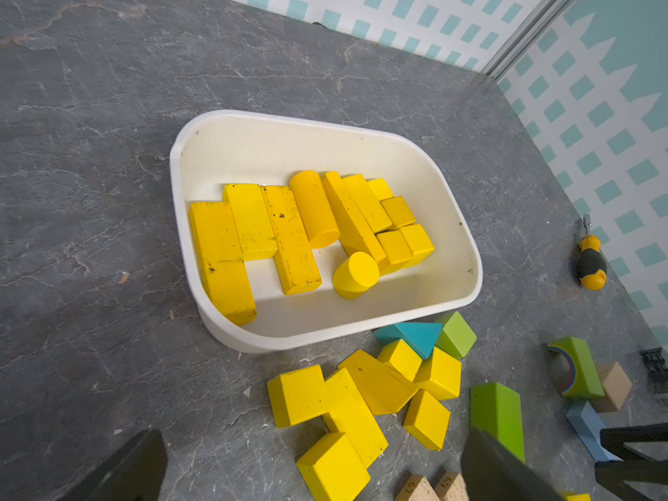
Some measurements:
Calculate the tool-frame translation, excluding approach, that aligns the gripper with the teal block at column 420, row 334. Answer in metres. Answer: 0.092 m to the right / 0.073 m down
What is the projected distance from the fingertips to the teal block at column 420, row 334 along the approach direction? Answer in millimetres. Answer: 150 mm
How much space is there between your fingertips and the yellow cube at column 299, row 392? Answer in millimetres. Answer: 107 mm
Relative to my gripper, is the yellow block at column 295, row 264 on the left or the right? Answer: left
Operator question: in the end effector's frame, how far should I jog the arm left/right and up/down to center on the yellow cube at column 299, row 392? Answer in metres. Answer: 0.007 m to the left / 0.066 m down
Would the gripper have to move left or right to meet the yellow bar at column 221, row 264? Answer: left
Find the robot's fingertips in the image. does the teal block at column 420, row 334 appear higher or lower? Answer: higher
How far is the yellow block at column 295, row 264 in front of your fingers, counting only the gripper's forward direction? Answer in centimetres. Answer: 16.3 cm
